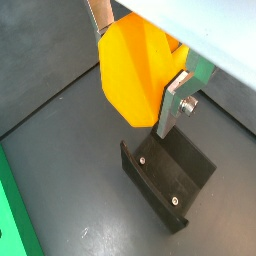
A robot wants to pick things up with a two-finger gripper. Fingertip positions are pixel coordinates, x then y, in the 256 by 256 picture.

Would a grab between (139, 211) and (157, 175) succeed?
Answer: Yes

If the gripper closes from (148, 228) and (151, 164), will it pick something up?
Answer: Yes

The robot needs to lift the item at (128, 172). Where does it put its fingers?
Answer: [[141, 200], [154, 183]]

